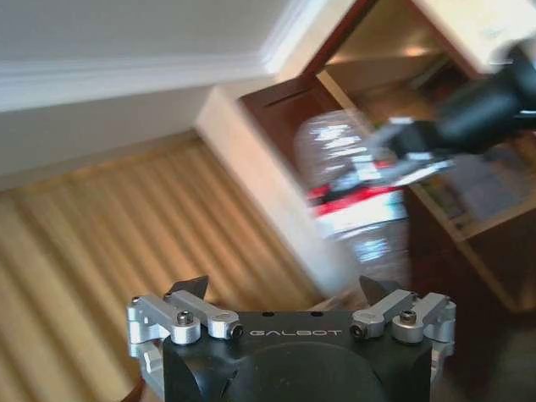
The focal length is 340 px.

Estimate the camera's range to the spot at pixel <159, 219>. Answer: 208 cm
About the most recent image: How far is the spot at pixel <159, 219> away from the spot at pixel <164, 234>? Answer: 11 cm
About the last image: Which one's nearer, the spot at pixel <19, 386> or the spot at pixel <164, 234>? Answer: the spot at pixel <19, 386>
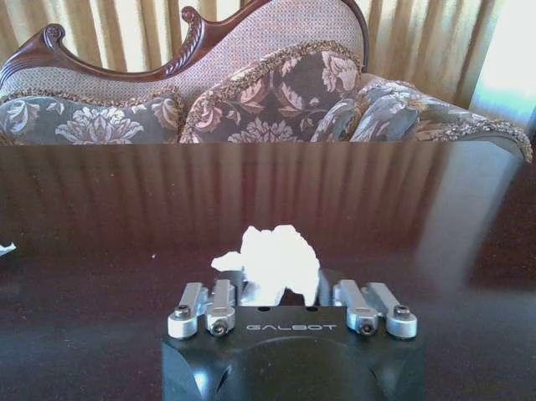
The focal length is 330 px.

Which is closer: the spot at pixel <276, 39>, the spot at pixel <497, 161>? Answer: the spot at pixel <497, 161>
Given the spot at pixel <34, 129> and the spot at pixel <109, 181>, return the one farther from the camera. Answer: the spot at pixel <34, 129>
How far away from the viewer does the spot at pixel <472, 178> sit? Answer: 38 cm
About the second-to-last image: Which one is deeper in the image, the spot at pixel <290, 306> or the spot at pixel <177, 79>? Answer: the spot at pixel <290, 306>
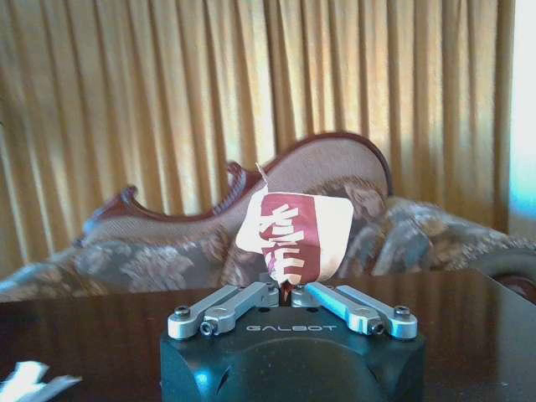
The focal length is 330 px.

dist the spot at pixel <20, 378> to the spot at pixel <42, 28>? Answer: 251 cm
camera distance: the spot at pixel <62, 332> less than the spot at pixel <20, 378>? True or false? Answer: false
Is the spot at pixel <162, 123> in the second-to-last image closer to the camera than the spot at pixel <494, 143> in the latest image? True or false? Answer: true
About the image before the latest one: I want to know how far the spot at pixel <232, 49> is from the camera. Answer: 142 cm
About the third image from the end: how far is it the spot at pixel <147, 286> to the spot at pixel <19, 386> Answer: 67 cm
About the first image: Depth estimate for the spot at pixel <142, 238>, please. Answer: 196 cm
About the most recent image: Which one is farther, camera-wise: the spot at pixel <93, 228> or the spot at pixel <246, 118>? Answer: the spot at pixel <246, 118>
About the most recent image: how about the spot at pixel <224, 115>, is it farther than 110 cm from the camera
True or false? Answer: true
